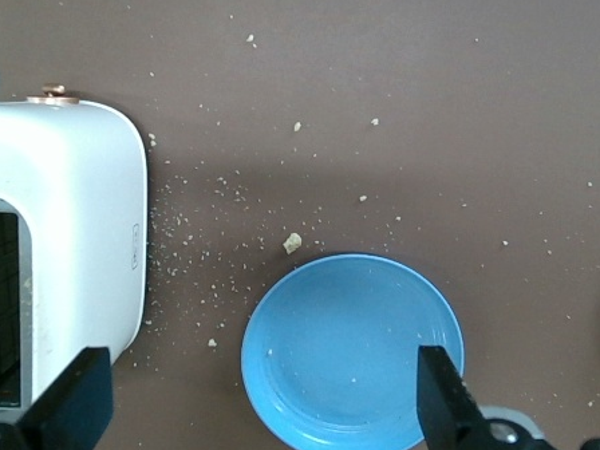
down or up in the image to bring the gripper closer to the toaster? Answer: up
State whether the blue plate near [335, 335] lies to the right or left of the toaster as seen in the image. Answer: right
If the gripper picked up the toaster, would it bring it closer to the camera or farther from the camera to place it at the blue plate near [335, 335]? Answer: farther
